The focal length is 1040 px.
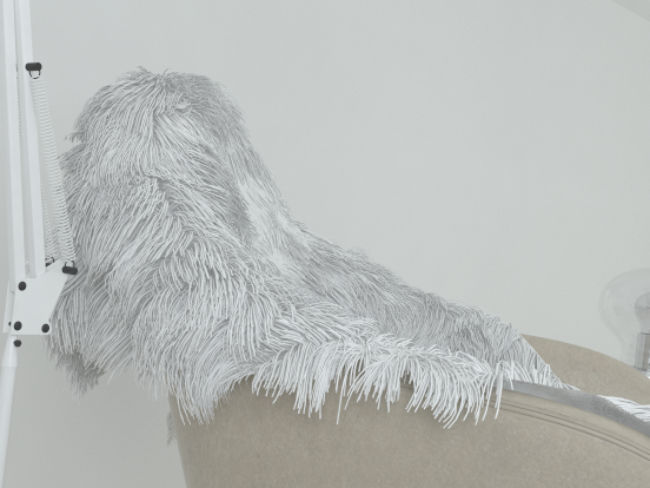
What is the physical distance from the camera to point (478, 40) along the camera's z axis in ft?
9.05

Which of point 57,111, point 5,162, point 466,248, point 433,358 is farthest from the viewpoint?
point 466,248

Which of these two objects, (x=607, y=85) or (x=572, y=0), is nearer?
(x=572, y=0)

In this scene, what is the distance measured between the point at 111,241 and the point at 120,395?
943 mm

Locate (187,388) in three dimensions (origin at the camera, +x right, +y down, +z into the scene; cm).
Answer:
(-12, 13, 93)

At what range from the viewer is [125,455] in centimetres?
194

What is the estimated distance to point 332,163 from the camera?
7.67 ft

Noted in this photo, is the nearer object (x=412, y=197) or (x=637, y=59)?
(x=412, y=197)

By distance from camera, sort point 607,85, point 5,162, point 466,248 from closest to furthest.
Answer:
point 5,162 → point 466,248 → point 607,85

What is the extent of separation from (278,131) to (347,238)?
35 cm

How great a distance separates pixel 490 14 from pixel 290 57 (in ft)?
2.66

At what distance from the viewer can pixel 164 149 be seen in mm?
1121

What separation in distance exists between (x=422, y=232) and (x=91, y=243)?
1.65m

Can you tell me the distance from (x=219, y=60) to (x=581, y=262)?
1691 mm

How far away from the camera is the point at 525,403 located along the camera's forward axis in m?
0.84

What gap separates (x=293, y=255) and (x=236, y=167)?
0.14 meters

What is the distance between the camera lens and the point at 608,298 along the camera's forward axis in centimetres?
185

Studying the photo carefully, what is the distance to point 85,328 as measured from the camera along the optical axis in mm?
1069

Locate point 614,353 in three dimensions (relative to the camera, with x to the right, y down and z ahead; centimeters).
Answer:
(97, 36, 358)

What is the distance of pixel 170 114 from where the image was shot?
117 centimetres

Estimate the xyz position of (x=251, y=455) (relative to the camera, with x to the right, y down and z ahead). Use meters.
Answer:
(-0.07, 0.20, 0.96)

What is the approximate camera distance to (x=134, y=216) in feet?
3.39

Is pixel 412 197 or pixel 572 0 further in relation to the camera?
pixel 572 0
